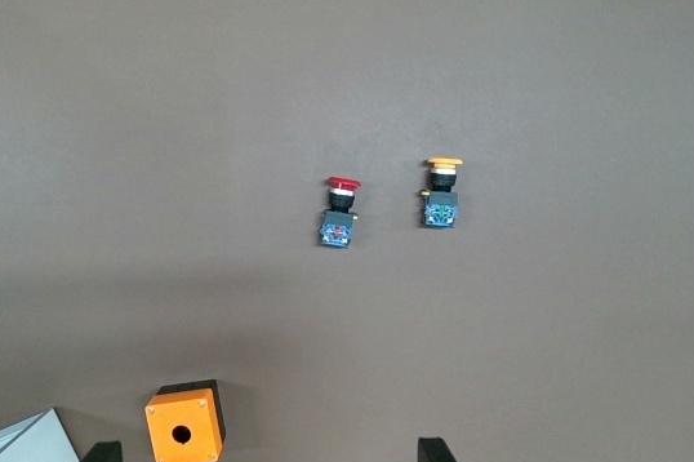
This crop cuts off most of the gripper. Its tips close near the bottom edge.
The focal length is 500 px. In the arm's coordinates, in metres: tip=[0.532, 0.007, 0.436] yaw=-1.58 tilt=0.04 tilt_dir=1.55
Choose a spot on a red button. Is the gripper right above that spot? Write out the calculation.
Red button: pixel (339, 210)
Spot straight below the gripper: (305, 273)
Error right in the image ≈ 0.041 m
Error up in the image ≈ 0.075 m
Image right, in the arm's axes = (cos(yaw), sin(yaw)) = (cos(-1.58), sin(-1.58)) = (-0.009, -1.000)
Image up, in the arm's axes = (-sin(yaw), cos(yaw)) = (1.000, -0.009)
Move = error right × image right + error up × image up = 0.041 × (-0.009, -1.000) + 0.075 × (1.000, -0.009) = (0.075, -0.042) m
New position = tip + move = (0.532, 0.007) + (0.075, -0.042) = (0.607, -0.035) m
Length of the move = √(0.075² + (-0.042)²) = 0.086 m
Lined up (within 0.02 m)? 0.086 ≥ 0.02, so no
